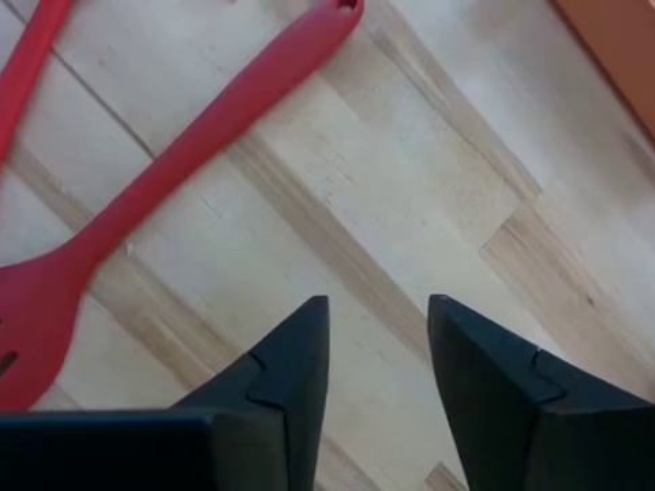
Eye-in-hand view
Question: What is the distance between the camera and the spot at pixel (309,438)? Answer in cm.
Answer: Depth: 7.5 centimeters.

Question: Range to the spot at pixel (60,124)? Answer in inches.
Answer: Somewhere near 7.4 inches.

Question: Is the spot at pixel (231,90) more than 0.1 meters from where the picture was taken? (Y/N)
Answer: Y

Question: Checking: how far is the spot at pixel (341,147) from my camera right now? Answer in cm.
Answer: Roughly 21.6 centimeters from the viewpoint.

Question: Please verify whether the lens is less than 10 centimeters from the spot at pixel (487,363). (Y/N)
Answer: Y

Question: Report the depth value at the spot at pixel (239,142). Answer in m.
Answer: I'd estimate 0.205 meters.

